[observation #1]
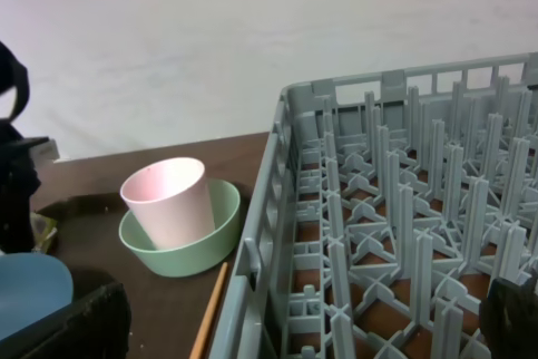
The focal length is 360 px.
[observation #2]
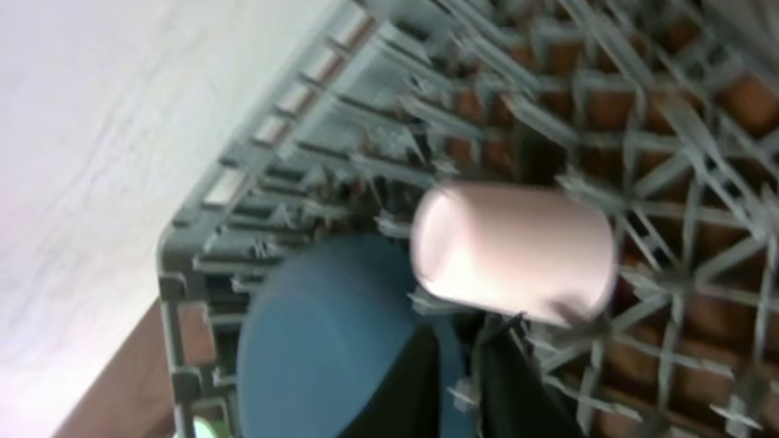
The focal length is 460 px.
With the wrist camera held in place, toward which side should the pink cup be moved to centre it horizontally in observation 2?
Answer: left
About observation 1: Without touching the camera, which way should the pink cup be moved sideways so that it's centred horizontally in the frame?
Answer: right
